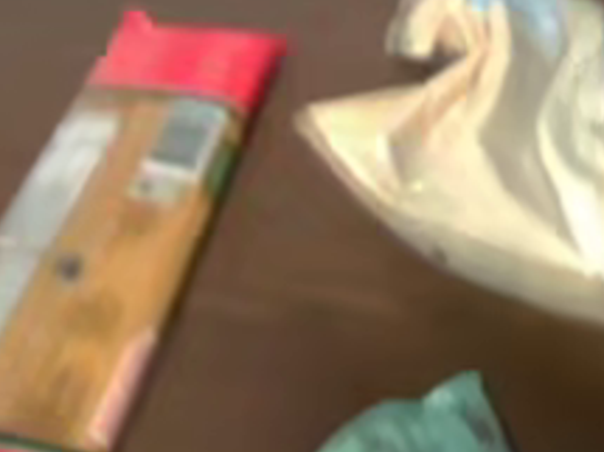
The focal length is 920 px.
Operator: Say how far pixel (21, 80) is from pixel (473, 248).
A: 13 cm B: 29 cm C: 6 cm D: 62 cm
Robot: B: 29 cm
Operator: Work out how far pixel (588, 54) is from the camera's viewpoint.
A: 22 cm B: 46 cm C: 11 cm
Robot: B: 46 cm
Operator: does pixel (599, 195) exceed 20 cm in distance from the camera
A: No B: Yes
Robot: B: Yes
